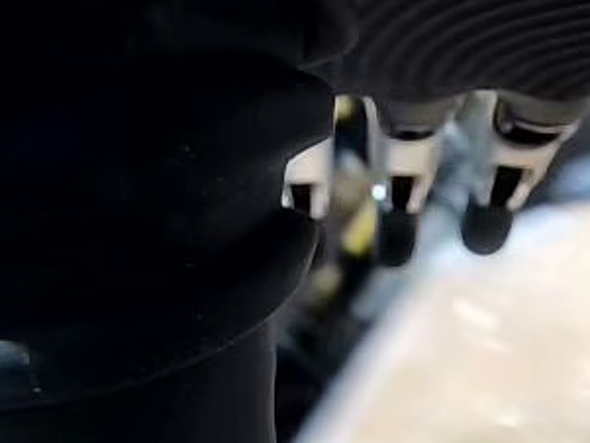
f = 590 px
Please verify whether the lens is less than 20cm from the point at (416, 175). Yep
What's the range from the camera to the point at (293, 189)? Use centimeters. 14.4cm
If I'm looking through this camera, how far away is the point at (516, 161)? Use centimeters. 12.5cm
The point at (408, 222) vs the point at (328, 75): how much deeper into the scene is the first? Use centimeters. 5.4cm
What distance separates the point at (447, 106) from the camera? Use centimeters. 11.6cm
